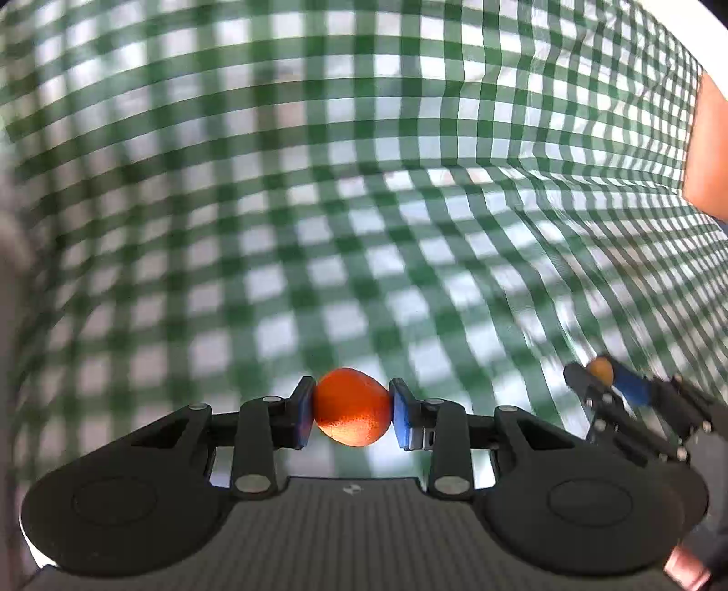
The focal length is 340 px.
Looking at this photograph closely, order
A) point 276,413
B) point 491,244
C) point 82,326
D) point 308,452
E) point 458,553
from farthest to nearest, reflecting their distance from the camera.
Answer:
point 491,244, point 82,326, point 308,452, point 276,413, point 458,553

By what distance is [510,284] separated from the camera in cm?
32.7

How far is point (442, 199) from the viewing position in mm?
388

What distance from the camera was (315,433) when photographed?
239mm

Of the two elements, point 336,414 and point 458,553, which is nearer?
point 458,553

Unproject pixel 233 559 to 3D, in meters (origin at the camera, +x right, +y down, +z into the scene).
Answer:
(-0.020, 0.042, 0.041)

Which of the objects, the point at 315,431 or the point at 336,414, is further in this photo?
the point at 315,431

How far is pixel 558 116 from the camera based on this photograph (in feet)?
1.346

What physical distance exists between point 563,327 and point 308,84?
1.268ft

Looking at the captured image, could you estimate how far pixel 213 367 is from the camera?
0.257 m

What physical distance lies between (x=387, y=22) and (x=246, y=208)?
0.916 feet

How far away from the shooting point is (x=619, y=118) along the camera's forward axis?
0.419m

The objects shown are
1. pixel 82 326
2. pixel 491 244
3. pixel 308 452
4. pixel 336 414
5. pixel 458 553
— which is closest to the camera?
pixel 458 553

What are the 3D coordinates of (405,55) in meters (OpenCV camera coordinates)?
(0.061, -0.299, 0.326)

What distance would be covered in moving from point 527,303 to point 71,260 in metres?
0.518

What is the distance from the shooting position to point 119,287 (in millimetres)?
287

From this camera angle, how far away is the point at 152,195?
344 mm

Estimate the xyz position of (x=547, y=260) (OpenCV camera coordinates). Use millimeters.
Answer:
(225, -50, 349)

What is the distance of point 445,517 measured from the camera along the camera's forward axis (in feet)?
0.170

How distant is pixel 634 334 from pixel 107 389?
1.823 ft

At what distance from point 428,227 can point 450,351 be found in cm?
15.0

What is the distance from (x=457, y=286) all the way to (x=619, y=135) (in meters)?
0.520
